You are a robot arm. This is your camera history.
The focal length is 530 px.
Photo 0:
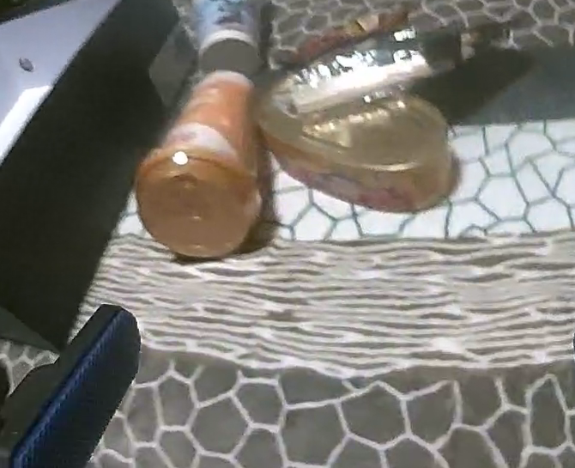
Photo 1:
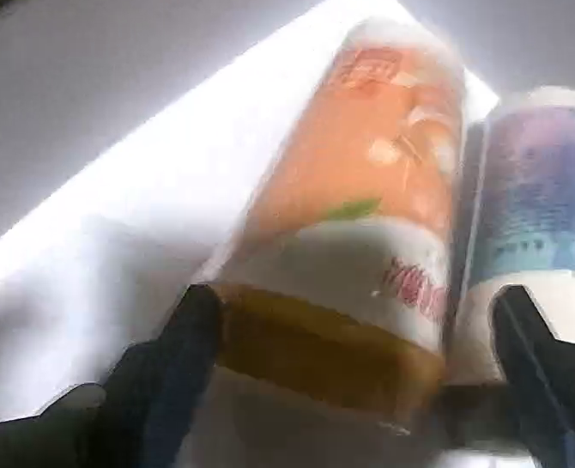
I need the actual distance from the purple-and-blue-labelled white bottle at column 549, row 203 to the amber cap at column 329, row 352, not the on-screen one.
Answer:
The purple-and-blue-labelled white bottle at column 549, row 203 and the amber cap at column 329, row 352 are 0.083 m apart.
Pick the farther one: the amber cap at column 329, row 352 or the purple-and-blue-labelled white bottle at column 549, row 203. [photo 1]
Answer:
From the camera's viewpoint, the farther of the amber cap at column 329, row 352 and the purple-and-blue-labelled white bottle at column 549, row 203 is the purple-and-blue-labelled white bottle.
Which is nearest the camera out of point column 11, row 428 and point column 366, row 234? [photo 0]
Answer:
Between point column 366, row 234 and point column 11, row 428, the nearer to the camera turns out to be point column 11, row 428.
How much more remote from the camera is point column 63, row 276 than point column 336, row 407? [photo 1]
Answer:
From the camera, point column 63, row 276 is more distant than point column 336, row 407 by 0.073 m.
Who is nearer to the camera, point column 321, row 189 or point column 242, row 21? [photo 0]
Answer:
Checking point column 321, row 189 against point column 242, row 21, the one with less depth is point column 321, row 189.
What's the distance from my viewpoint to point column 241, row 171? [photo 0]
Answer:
Point column 241, row 171 sits 0.321 m from the camera.
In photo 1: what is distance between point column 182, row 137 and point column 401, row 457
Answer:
Measured in 3D, the distance from point column 182, row 137 to point column 401, row 457 is 0.152 m.
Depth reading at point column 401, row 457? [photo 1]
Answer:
Judging by eye, point column 401, row 457 is 0.185 m from the camera.
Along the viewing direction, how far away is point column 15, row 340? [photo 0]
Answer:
Measured from the camera, point column 15, row 340 is 0.362 m away.
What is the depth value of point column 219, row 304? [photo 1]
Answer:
Point column 219, row 304 sits 0.114 m from the camera.
